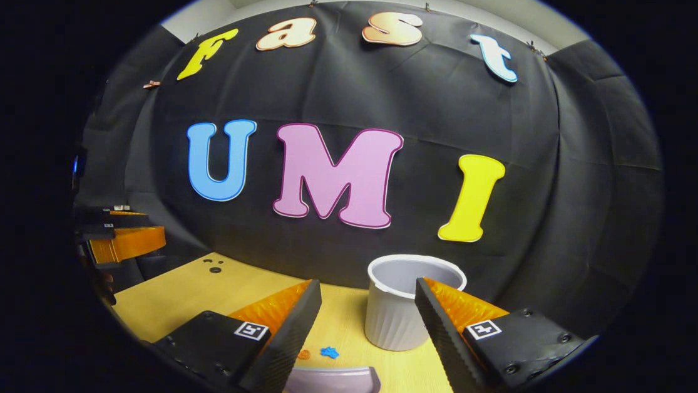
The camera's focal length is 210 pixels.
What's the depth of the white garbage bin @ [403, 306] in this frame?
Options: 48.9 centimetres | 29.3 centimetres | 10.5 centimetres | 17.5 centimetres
29.3 centimetres
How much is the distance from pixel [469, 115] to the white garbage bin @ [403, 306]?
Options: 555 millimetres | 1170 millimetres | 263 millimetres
555 millimetres
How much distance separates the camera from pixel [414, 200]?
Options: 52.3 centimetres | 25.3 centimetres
52.3 centimetres
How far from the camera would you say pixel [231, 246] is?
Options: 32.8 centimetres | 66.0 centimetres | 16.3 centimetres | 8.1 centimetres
66.0 centimetres
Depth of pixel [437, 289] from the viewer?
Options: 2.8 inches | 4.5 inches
4.5 inches
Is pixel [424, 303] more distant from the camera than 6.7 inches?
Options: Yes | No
No
